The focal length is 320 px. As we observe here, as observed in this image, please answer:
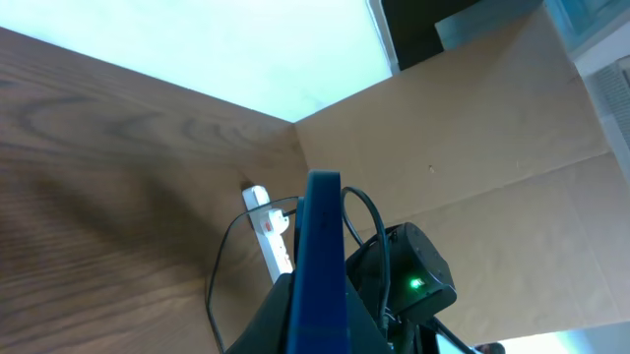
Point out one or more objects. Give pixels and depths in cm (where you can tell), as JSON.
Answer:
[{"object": "phone", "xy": [322, 257]}, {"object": "brown cardboard wall", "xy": [472, 139], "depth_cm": 87.5}]

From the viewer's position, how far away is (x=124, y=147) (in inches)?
16.73

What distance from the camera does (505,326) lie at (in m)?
0.857

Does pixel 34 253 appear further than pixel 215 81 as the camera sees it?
No

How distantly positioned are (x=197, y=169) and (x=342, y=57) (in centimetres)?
40.2

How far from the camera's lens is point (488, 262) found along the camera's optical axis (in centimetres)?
87.0

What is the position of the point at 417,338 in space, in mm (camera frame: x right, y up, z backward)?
(93, -149, -294)

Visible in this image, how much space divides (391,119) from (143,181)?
2.346ft

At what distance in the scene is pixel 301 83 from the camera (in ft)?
2.563

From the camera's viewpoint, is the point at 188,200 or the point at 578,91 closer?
the point at 188,200

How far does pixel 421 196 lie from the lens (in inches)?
36.48

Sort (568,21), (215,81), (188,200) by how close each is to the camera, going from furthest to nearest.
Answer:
(568,21) > (215,81) > (188,200)

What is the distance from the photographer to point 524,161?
834 millimetres

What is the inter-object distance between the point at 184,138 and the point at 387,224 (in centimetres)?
63.6

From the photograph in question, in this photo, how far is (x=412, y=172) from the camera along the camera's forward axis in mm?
934

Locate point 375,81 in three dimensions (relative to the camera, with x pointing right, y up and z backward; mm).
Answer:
(172, 286, -948)

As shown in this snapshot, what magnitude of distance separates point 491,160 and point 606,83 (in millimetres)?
2780

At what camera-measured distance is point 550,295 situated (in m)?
0.824
